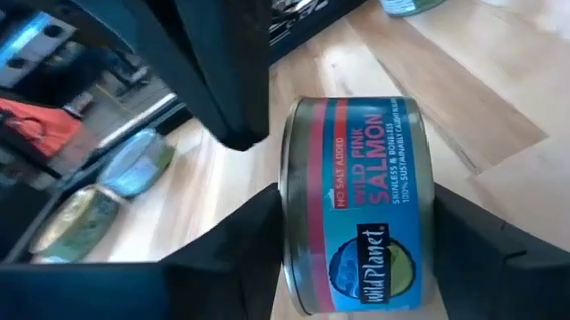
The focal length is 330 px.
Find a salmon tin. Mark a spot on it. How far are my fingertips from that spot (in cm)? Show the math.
Where the fingertips would meet: at (353, 199), depth ≈ 11.0 cm
Salmon tin: at (357, 200), depth ≈ 9.0 cm
Ahead = object depth − fingertip depth = 9.0 − 11.0 = -2.0 cm
Right of the fingertips ≈ -0.1 cm
Down from the fingertips ≈ -0.3 cm
Straight-line distance = √(ahead² + right² + down²) = √((-2.0)² + (-0.1)² + (-0.3)²) = 2.0 cm
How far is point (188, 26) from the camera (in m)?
0.078
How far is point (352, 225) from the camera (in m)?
0.089
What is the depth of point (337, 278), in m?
0.091
